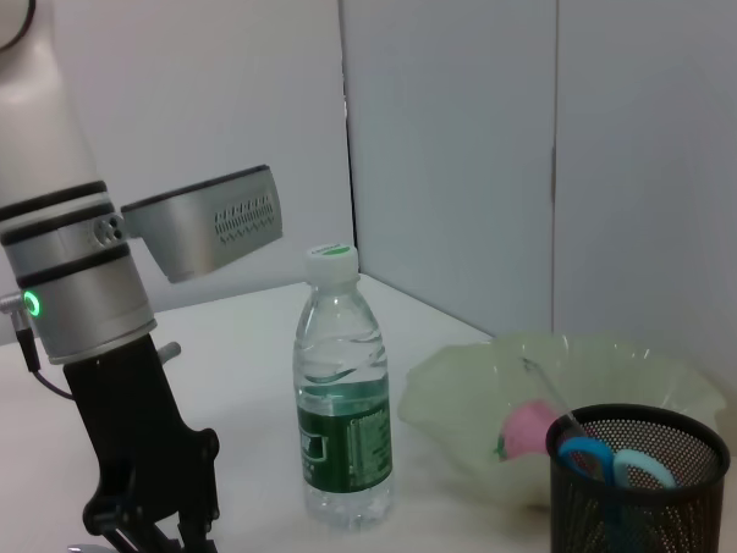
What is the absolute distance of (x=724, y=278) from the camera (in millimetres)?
500

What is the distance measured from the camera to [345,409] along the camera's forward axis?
445 millimetres

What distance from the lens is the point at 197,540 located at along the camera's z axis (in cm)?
39.6

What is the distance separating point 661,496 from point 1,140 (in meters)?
0.33

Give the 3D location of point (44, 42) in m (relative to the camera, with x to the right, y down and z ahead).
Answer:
(-0.152, -0.110, 0.352)

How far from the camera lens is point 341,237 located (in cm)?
100.1

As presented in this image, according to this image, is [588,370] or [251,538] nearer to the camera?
[251,538]

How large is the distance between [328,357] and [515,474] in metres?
0.13

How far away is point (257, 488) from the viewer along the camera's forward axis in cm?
52.6

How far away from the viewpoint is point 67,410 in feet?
2.17

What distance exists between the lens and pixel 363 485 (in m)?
0.46

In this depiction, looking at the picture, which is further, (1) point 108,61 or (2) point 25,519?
(1) point 108,61

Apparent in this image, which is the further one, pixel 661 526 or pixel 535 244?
pixel 535 244

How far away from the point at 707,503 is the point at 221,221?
0.26 meters

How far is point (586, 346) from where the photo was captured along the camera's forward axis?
1.946ft

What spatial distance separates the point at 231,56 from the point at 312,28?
0.356ft

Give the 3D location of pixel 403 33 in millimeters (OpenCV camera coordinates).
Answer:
(39, -265, 806)
